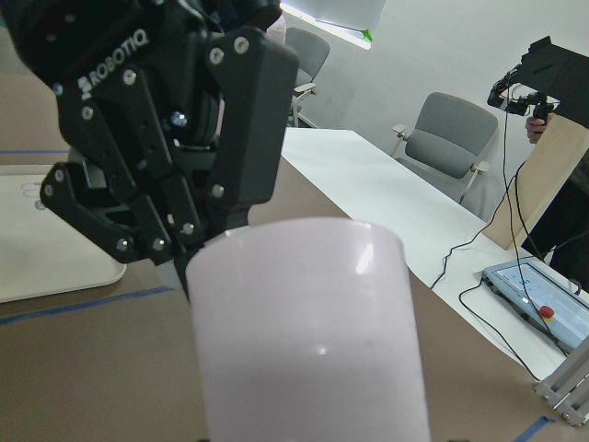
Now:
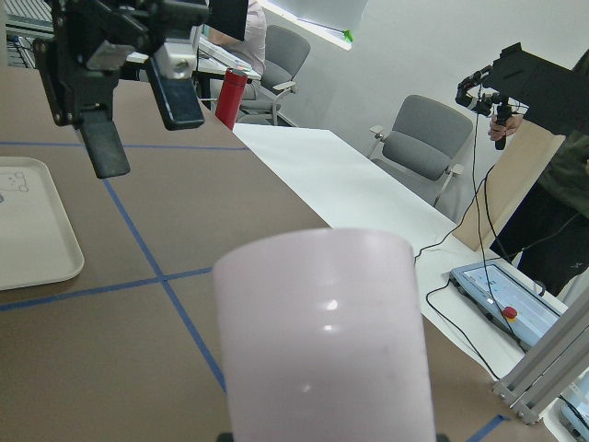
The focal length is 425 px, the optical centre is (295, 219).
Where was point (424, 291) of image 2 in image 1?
[456, 291]
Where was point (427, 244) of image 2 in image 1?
[457, 243]
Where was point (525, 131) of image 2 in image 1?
[557, 126]
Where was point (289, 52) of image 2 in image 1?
[309, 54]
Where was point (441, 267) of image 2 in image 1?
[472, 266]
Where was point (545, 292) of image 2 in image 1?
[581, 290]
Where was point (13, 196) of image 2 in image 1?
hidden
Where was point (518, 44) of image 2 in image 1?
[548, 38]
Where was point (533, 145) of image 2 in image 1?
[565, 141]
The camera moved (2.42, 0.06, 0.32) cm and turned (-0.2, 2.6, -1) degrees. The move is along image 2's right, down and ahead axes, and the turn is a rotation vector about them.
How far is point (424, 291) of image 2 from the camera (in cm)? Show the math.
Same point in image 1: (456, 291)
Lens distortion: small
Without the rotation = (456, 291) rotated by (0.2, -2.6, 1) degrees = (433, 291)
Parallax in x = 433 - 424 = 9 px, too small to triangulate
Depth ~ 102.7 cm
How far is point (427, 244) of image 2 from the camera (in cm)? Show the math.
Same point in image 1: (457, 243)
Lens distortion: small
Without the rotation = (457, 243) rotated by (0.2, -2.6, 1) degrees = (435, 244)
Parallax in x = 435 - 427 = 8 px, too small to triangulate
Depth ~ 123.8 cm
